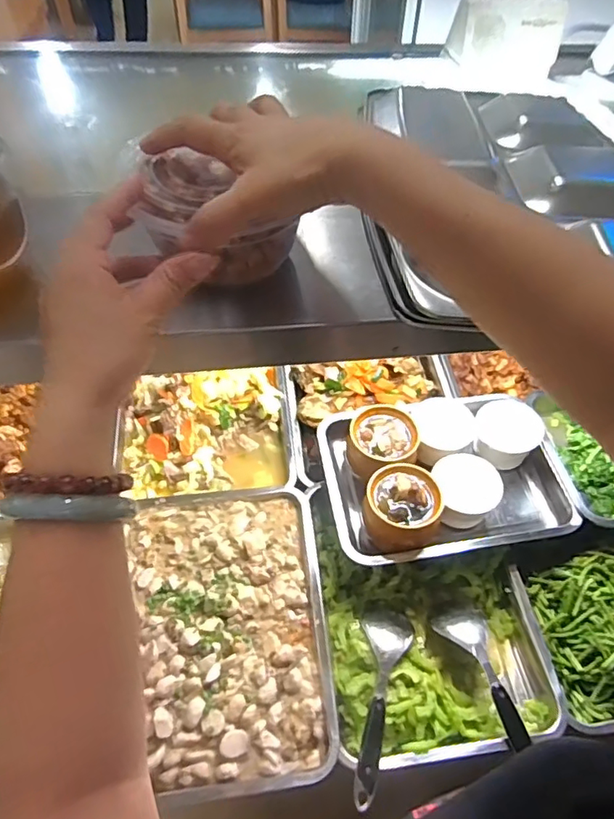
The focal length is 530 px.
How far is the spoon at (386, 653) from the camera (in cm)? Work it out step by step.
Opposite edges: (373, 608), (365, 812)
Real size parallel to the image plane ~ 25.3 cm
Size in pixels = sqrt((373 - 365)**2 + (812 - 608)**2) = 204 px
Distance = focal length * real size / size in pixels = 530 * 25.3 / 204 = 65.7 cm
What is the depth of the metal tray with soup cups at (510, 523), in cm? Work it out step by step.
Opposite edges: (331, 508), (561, 471)
Real size parallel to the image plane ~ 34.7 cm
Size in pixels = sqrt((561 - 331)**2 + (508 - 471)**2) = 233 px
Distance = focal length * real size / size in pixels = 530 * 34.7 / 233 = 78.9 cm
